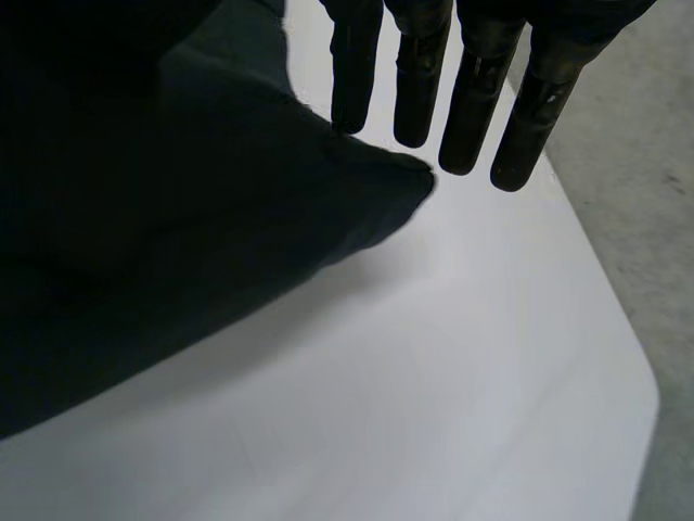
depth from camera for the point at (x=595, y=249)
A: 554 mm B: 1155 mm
A: 554 mm

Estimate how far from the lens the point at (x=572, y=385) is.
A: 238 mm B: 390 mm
B: 390 mm

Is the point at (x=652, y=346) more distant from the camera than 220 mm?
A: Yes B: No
A: Yes

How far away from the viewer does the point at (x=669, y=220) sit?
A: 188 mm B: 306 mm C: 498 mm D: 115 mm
C: 498 mm

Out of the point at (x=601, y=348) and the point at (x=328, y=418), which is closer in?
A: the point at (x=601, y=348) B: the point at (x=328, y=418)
B: the point at (x=328, y=418)

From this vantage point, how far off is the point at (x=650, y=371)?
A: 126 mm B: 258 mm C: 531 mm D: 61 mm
C: 531 mm

